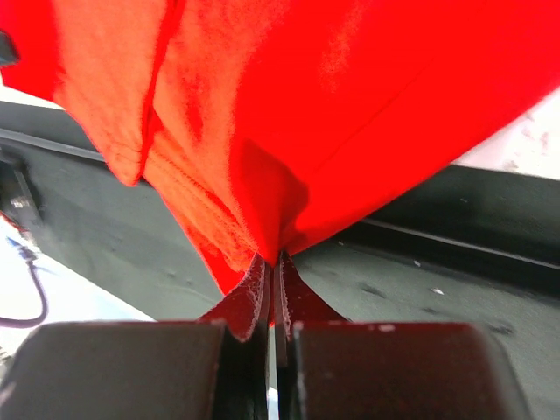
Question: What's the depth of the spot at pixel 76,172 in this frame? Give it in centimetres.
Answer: 23.0 centimetres

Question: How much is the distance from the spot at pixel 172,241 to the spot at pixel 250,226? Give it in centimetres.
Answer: 8.9 centimetres

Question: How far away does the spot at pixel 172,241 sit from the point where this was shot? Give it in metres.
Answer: 0.197 metres

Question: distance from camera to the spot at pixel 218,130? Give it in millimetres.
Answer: 125 millimetres

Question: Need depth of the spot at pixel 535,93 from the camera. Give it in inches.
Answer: 3.2 inches

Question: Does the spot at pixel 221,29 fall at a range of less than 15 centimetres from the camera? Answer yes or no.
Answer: Yes

